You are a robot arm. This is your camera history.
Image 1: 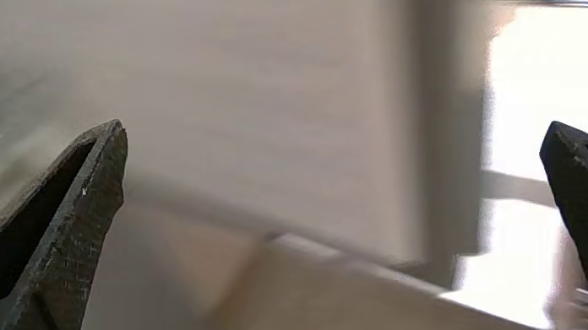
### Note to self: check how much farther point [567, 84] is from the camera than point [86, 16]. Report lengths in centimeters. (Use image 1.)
About 12.1cm.

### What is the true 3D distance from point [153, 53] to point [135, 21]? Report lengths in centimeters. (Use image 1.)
About 2.7cm.

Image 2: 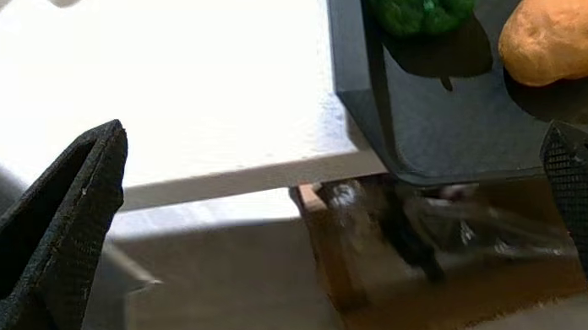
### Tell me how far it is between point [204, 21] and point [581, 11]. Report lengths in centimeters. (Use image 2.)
About 28.9cm.

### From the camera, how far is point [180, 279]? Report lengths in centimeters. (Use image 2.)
About 119.8cm.

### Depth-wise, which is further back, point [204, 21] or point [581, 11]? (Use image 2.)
Point [204, 21].

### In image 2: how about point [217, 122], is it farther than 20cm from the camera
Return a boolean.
True

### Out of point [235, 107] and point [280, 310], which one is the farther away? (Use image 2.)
Point [280, 310].

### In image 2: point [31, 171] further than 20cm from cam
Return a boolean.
True

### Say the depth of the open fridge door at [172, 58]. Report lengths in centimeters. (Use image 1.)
About 41.0cm.

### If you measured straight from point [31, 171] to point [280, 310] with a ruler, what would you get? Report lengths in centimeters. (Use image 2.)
About 81.4cm.

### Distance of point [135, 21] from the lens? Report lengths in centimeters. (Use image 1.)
About 40.0cm.

